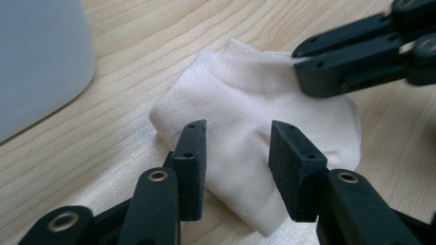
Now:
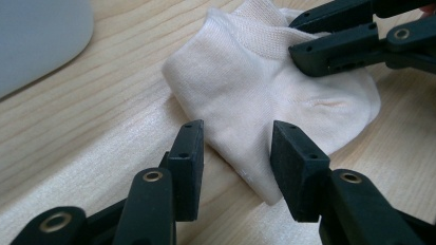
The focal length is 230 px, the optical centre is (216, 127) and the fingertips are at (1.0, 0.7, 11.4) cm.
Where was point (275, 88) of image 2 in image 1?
[261, 121]
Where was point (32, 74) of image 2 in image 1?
[38, 115]
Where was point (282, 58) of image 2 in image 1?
[270, 91]
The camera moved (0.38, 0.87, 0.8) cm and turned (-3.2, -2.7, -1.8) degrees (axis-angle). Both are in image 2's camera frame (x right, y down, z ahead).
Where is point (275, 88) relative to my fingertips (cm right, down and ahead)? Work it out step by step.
In image 1: (261, 121)
Lens distortion: small
Without the rotation = (261, 121) rotated by (3.2, 2.7, 1.8) degrees = (273, 110)
Disparity in y = 110 - 88 = 22 px
Pixels from centre = 110 - 127 = -17 px
Depth = (focal length × move down - pixels from centre × move ahead) / disparity = (230 × 0.87 - (-17) × 0.8) / 22 = (200.1 - (-13.6)) / 22 = 213.7 / 22 = 9.7 cm
Right of the camera = (x - centre x) × depth / focal length = (275 - 216) × 9.7 / 230 = 2.5 cm
Down from the camera = (y - centre y) × depth / focal length = (88 - 127) × 9.7 / 230 = -1.6 cm
Offset = (right, down, depth) - fingertips = (2.5, -1.6, 9.7) - (1.0, 0.7, 11.4) = (1.5, -2.3, -1.7) cm
Between the fingers? no
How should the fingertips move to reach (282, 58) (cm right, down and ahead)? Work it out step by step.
In image 1: (270, 91)
Lens distortion: small
Without the rotation = (270, 91) rotated by (3.2, 2.7, 1.8) degrees = (284, 79)
Disparity in y = 79 - 58 = 21 px
Pixels from centre = 79 - 127 = -48 px
Depth = (focal length × move down - pixels from centre × move ahead) / disparity = (230 × 0.87 - (-48) × 0.8) / 21 = (200.1 - (-38.4)) / 21 = 238.5 / 21 = 11.4 cm
Right of the camera = (x - centre x) × depth / focal length = (282 - 216) × 11.4 / 230 = 3.3 cm
Down from the camera = (y - centre y) × depth / focal length = (58 - 127) × 11.4 / 230 = -3.4 cm
Offset = (right, down, depth) - fingertips = (3.3, -3.4, 11.4) - (1.0, 0.7, 11.4) = (2.3, -4.1, 0.0) cm
Between the fingers? no
